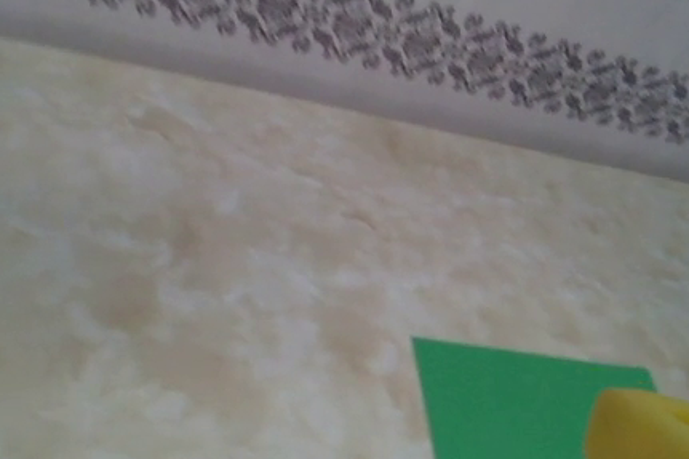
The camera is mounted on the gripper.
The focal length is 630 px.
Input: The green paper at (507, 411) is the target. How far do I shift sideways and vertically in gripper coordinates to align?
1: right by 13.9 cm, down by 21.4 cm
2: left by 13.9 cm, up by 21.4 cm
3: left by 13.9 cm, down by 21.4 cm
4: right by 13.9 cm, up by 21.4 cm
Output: 1
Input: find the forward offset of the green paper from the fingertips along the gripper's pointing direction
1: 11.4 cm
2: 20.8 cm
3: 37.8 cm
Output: 2
